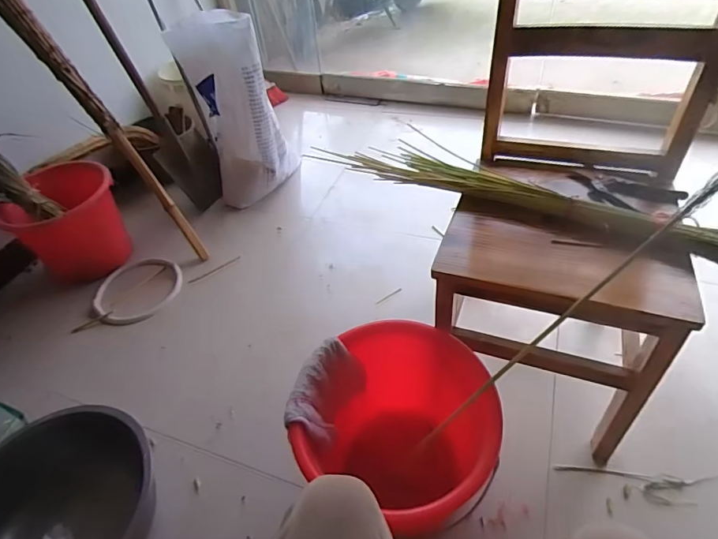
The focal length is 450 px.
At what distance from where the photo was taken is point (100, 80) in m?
1.285

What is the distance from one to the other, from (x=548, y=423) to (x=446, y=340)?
35.9cm

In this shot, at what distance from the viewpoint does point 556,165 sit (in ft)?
2.968

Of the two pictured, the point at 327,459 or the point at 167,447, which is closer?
the point at 327,459

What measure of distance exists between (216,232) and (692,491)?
1.495 metres

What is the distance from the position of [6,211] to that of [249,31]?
935mm

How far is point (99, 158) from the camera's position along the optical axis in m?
1.729

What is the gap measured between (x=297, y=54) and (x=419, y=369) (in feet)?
7.229

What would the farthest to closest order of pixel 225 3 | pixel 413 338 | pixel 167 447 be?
pixel 225 3, pixel 167 447, pixel 413 338

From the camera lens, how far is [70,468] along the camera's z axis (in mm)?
1002

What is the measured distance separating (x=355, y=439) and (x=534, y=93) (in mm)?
1692

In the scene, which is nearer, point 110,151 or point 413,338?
point 413,338

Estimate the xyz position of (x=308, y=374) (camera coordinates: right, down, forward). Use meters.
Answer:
(-0.089, 0.181, 0.773)

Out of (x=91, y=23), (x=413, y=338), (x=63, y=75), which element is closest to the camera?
(x=413, y=338)

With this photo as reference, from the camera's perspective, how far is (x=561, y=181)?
86.4 centimetres

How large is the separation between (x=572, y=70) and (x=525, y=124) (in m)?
0.365

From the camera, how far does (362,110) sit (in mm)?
2332

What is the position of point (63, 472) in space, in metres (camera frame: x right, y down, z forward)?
(-0.660, 0.452, 0.993)

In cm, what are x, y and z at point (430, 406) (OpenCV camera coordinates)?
(14.0, 27.0, 88.5)

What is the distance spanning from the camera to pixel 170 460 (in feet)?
3.262

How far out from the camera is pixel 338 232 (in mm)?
1488

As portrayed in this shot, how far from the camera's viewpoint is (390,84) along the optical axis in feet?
7.331

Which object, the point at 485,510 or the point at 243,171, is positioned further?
the point at 243,171
